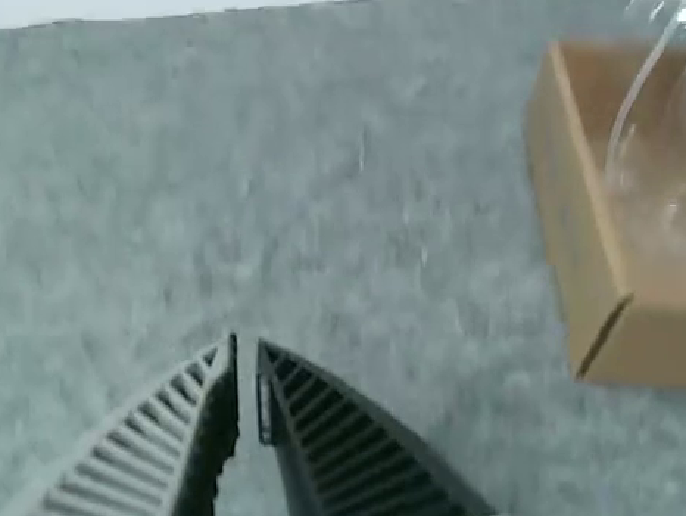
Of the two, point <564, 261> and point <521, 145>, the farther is point <521, 145>.
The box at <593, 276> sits 246 millimeters from the camera.
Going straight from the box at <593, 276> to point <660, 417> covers 57 millimeters.
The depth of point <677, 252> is 303 millimeters.
